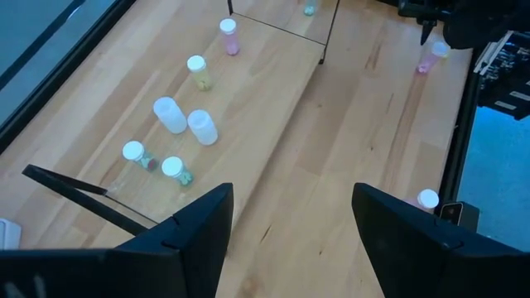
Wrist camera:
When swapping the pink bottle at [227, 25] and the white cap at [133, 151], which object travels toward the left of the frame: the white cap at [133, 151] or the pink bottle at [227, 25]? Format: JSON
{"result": "the pink bottle"}
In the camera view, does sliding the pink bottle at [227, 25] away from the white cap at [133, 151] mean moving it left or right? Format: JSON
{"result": "right"}
